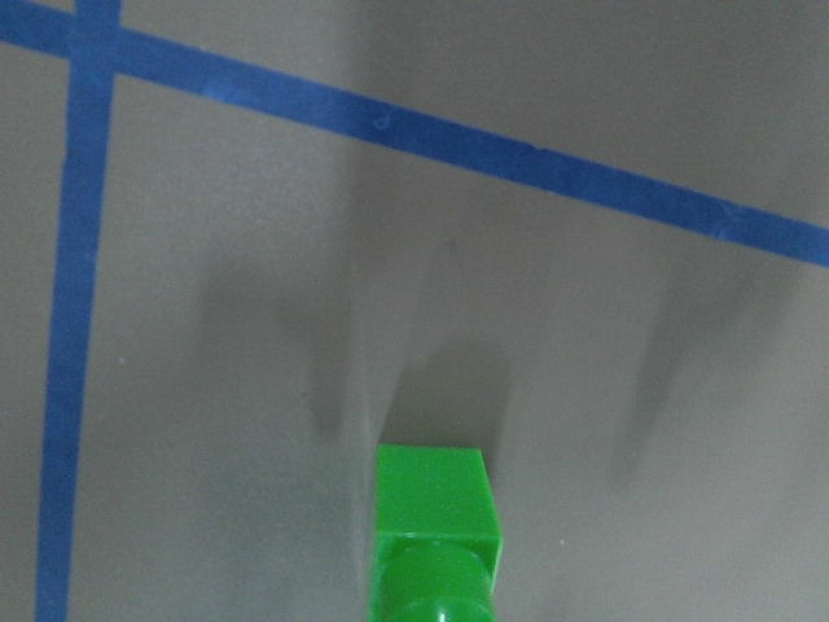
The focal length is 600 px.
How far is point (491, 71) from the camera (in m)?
0.14
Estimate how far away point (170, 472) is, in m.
0.18
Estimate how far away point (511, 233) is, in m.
0.16
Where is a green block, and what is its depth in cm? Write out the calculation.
Position in the image: (435, 539)
Endpoints: (376, 532), (500, 538)
Apparent size = sqrt((500 - 376)**2 + (538 - 532)**2) = 124 px
Actual size ~ 3.0 cm
Distance = focal length * actual size / apparent size = 600 * 3.0 / 124 = 14.5 cm
